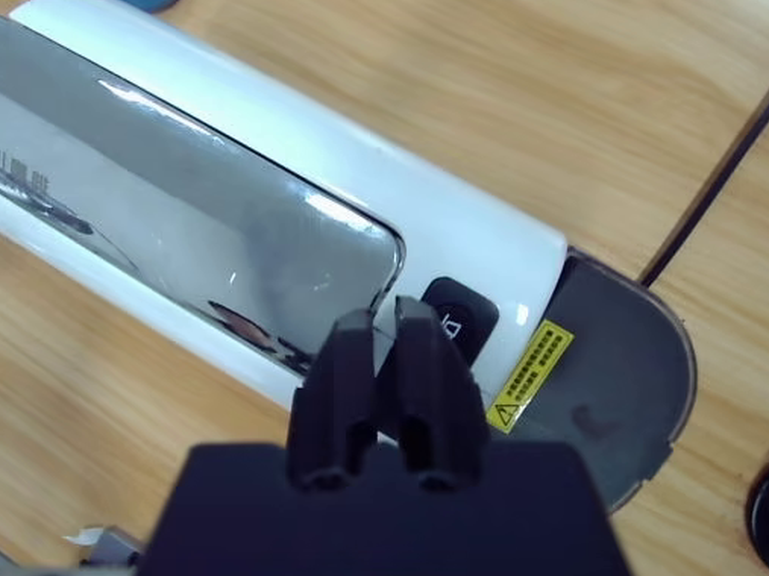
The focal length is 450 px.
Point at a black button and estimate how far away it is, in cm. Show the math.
Pixel: (460, 317)
Opposite edges: (440, 277), (485, 340)
Span in pixels = √((485 - 440)² + (340 - 277)²) = 77 px
Actual span ≈ 2.0 cm
Distance from the camera = focal length · actual span / span in pixels = 450 · 2.0 / 77 = 11.7 cm
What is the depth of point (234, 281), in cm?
13.0
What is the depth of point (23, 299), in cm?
39.8
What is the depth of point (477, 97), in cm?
31.4
